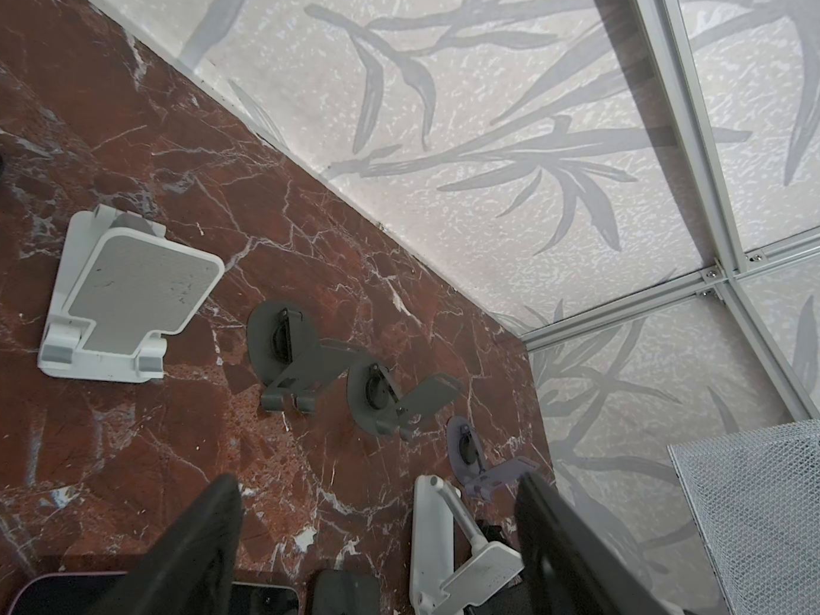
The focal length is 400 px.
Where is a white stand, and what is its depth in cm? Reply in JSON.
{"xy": [134, 284], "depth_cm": 22.3}
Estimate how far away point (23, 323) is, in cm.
23.7
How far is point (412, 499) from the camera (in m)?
0.43
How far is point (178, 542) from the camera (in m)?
0.07
